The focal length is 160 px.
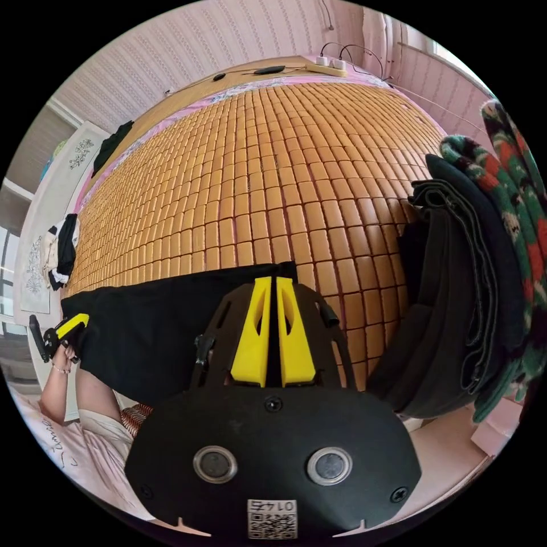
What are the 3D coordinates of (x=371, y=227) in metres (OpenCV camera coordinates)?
(0.118, -0.062, 0.168)

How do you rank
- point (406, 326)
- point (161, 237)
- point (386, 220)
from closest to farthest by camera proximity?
point (406, 326) → point (386, 220) → point (161, 237)

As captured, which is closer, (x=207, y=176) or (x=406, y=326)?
(x=406, y=326)

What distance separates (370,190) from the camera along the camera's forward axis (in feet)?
0.575

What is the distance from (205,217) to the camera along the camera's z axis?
8.58 inches

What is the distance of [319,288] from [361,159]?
216 millimetres

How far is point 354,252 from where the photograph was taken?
16.8cm

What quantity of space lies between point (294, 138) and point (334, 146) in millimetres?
72

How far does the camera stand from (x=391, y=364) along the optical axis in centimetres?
12.2

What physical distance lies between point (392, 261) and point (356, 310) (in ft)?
0.245

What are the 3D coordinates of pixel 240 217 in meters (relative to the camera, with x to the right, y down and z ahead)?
(-0.046, -0.083, 0.204)

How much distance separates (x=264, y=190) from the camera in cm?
20.8

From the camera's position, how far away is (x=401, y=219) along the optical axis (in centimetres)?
16.3

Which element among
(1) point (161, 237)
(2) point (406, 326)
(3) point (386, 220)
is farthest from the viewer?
(1) point (161, 237)

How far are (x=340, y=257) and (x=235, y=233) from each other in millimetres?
136

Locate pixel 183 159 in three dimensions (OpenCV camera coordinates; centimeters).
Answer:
(-20.7, -27.0, 26.9)

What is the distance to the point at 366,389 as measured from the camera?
0.136 metres

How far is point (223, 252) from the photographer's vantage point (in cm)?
20.1

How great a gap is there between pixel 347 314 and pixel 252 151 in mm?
296

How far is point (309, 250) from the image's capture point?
7.05 inches

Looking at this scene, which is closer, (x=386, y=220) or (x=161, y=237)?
(x=386, y=220)

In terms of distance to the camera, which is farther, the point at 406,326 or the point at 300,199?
the point at 300,199

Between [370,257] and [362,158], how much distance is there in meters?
0.168
